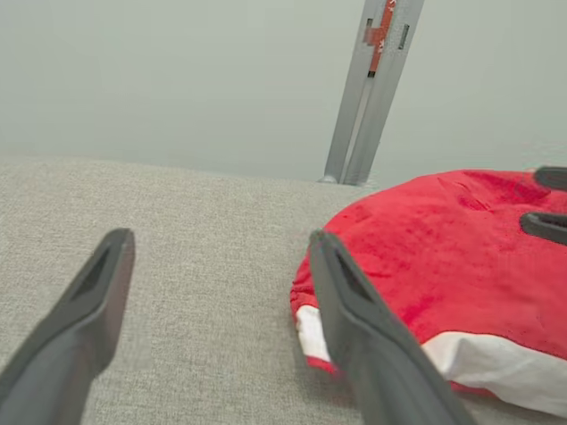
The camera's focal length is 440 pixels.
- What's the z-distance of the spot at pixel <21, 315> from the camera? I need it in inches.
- 9.4 inches
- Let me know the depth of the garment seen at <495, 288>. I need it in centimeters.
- 26.5 centimeters
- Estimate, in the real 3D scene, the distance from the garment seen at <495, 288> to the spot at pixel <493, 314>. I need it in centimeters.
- 2.1 centimeters
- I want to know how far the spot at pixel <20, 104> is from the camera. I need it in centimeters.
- 69.2 centimeters
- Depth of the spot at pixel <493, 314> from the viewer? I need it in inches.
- 9.8 inches
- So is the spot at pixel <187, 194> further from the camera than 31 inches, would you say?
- No
